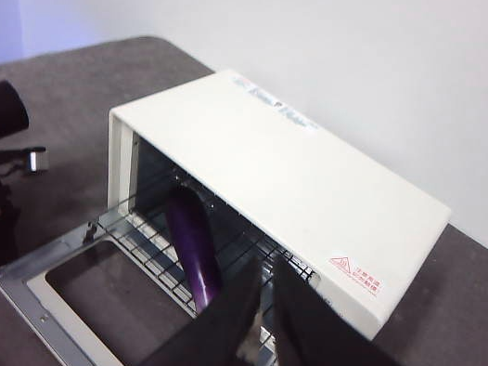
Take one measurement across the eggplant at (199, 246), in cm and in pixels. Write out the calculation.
Real size ≈ 4.2 cm
Edges: (177, 253), (213, 243)
Apparent size = sqrt((213 - 177)^2 + (253 - 243)^2) = 37 px
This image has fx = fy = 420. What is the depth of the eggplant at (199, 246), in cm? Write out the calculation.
Distance = focal length * real size / apparent size = 420 * 4.2 / 37 = 47.7 cm
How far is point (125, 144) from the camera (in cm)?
48.7
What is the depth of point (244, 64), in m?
0.926
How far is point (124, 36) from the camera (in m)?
1.108
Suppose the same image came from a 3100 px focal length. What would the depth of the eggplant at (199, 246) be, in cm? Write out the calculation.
Distance = focal length * real size / apparent size = 3100 * 4.2 / 37 = 351.9 cm
